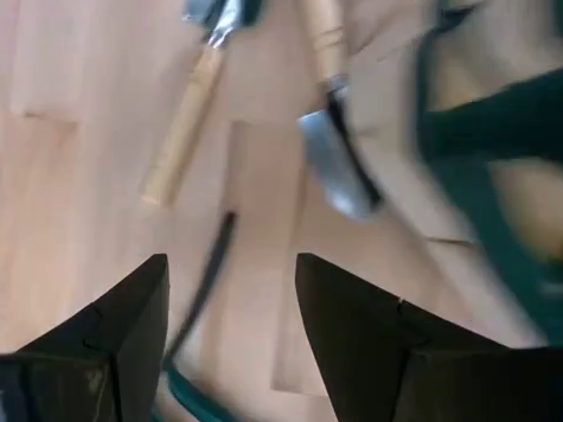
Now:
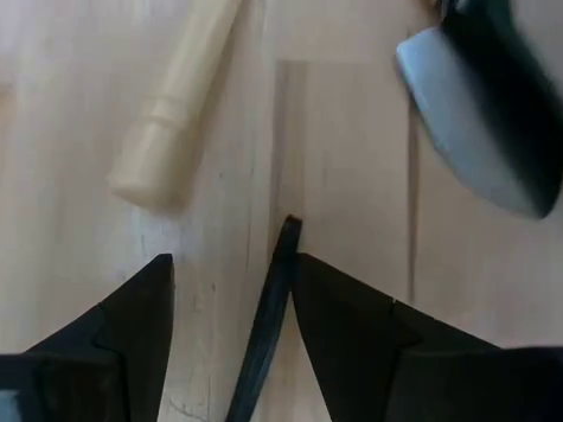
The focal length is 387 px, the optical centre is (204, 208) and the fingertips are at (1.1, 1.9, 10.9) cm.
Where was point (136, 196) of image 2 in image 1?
[152, 200]
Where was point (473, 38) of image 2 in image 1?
[339, 121]
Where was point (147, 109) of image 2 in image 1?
[159, 147]
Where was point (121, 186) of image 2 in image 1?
[144, 196]
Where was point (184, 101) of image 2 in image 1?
[177, 147]
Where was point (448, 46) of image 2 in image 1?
[326, 123]
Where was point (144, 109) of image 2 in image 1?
[154, 150]
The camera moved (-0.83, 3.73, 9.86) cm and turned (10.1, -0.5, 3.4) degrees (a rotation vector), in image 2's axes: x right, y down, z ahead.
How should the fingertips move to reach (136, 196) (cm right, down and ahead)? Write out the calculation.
Match in image 1: (152, 200)
Lens distortion: small
Without the rotation = (152, 200) rotated by (-10.1, 0.5, -3.4) degrees = (156, 272)
Shift in y = 272 - 196 = 76 px
Pixels from centre = 272 - 208 = 64 px
Depth = (focal length × move down - pixels from centre × move ahead) / shift = (387 × 3.73 - 64 × 9.86) / 76 = (1443.51 - 631.04) / 76 = 812.47 / 76 = 10.7 cm
Right of the camera = (x - centre x) × depth / focal length = (136 - 204) × 10.7 / 387 = -1.9 cm
Down from the camera = (y - centre y) × depth / focal length = (196 - 208) × 10.7 / 387 = -0.3 cm
Offset = (right, down, depth) - fingertips = (-1.9, -0.3, 10.7) - (1.1, 1.9, 10.9) = (-3.0, -2.2, -0.2) cm
Would the fingertips close on that exact spot? no
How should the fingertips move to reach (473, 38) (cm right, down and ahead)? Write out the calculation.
Match in image 1: (339, 121)
Lens distortion: small
Without the rotation = (339, 121) rotated by (-10.1, 0.5, -3.4) degrees = (336, 183)
Shift in y = 183 - 38 = 145 px
Pixels from centre = 183 - 208 = -25 px
Depth = (focal length × move down - pixels from centre × move ahead) / shift = (387 × 3.73 - (-25) × 9.86) / 145 = (1443.51 - (-246.5)) / 145 = 1690.01 / 145 = 11.7 cm
Right of the camera ≈ 8.3 cm
Down from the camera ≈ -5.2 cm
Offset = (right, down, depth) - fingertips = (8.3, -5.2, 11.7) - (1.1, 1.9, 10.9) = (7.2, -7.1, 0.8) cm
Would the fingertips close on that exact spot? no
